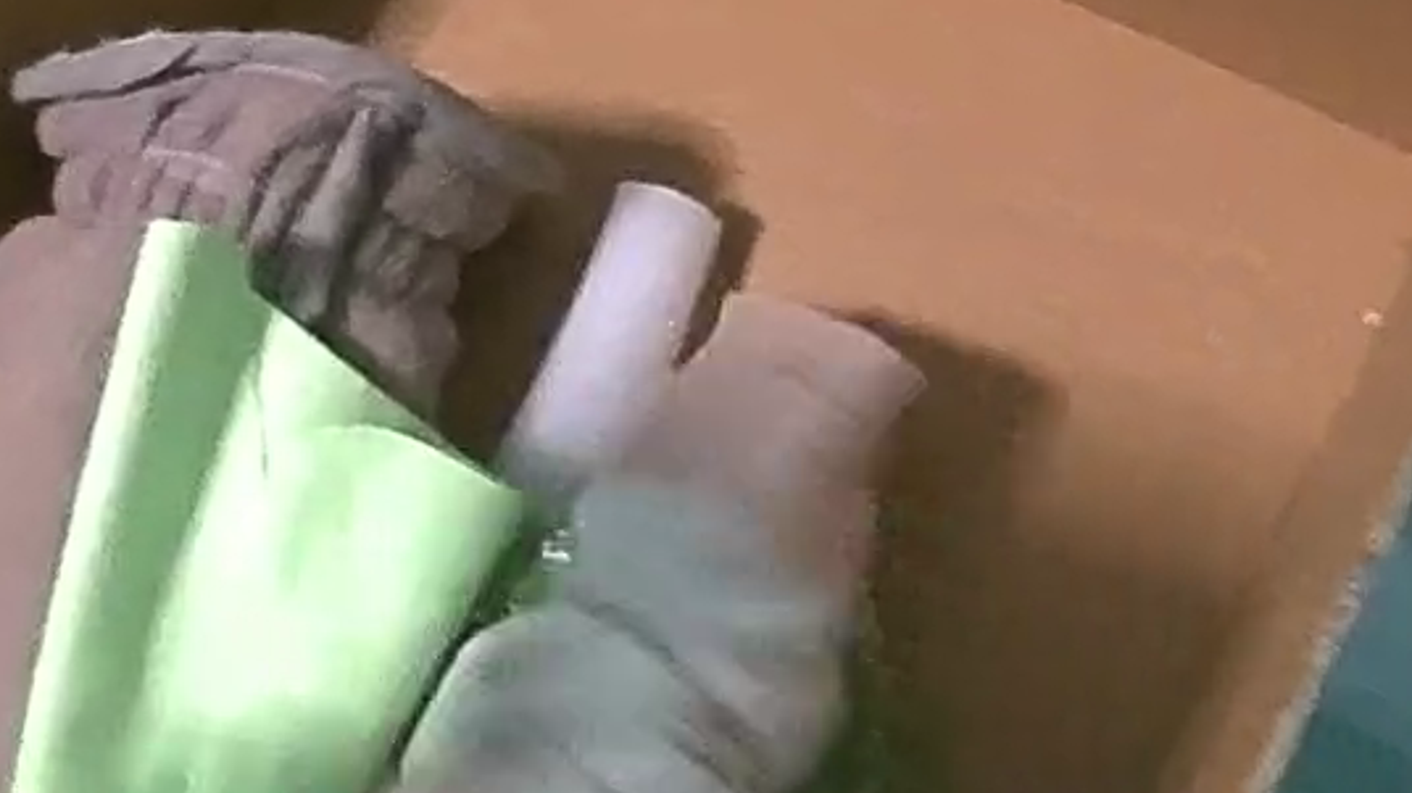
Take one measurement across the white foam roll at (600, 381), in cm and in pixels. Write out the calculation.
Physical span ≈ 5.5 cm
Edges: (546, 501), (685, 197)
Span in the image = √((685 - 546)² + (501 - 197)²) = 334 px
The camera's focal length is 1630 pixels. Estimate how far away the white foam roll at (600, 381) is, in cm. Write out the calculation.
Depth = focal length · physical span / span in the image = 1630 · 5.5 / 334 = 26.8 cm
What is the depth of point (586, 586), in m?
0.226
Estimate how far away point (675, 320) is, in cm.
26.7
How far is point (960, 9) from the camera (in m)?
0.271
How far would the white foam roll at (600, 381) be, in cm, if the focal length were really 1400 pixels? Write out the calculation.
Depth = focal length · physical span / span in the image = 1400 · 5.5 / 334 = 23.1 cm
